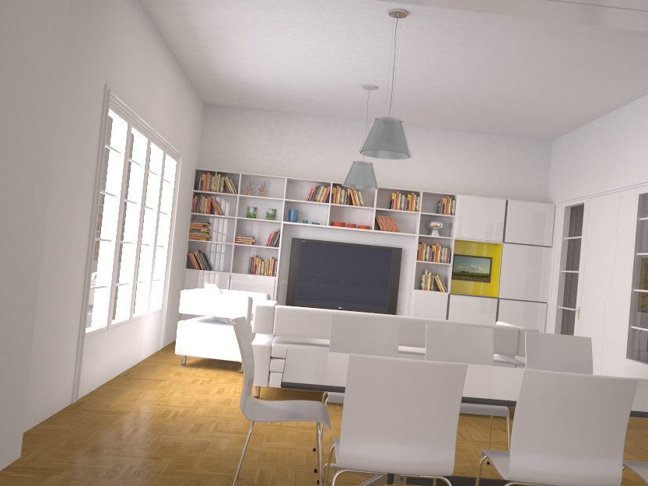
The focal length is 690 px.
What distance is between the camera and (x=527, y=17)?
17.5 ft

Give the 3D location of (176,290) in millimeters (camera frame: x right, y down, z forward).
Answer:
(-2026, 652, 9531)

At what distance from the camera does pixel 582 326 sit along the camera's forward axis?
29.0 feet

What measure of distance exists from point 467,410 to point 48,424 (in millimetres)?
2826

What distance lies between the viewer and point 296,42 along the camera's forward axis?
278 inches

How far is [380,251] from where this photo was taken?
10.3m

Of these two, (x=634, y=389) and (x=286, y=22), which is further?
(x=286, y=22)

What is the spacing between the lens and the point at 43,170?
13.0 ft

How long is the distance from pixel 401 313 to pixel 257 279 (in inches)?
88.1

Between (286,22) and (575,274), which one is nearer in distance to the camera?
(286,22)

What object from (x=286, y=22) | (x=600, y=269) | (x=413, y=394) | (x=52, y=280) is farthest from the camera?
(x=600, y=269)

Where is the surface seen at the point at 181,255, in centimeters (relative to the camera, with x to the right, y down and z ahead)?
(-198, 17, 969)

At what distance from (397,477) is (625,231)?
17.6ft

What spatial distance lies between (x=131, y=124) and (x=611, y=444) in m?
5.03

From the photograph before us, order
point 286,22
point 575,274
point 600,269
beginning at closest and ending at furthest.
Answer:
1. point 286,22
2. point 600,269
3. point 575,274

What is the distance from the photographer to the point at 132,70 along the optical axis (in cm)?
628

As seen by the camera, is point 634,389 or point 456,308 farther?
point 456,308

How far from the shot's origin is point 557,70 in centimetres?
711

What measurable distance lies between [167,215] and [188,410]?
3.67 m

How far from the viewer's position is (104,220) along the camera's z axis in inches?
237

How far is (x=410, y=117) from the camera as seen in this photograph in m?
9.99

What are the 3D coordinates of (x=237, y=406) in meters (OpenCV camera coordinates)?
(-0.73, 1.38, 5.87)

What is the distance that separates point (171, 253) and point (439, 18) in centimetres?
455
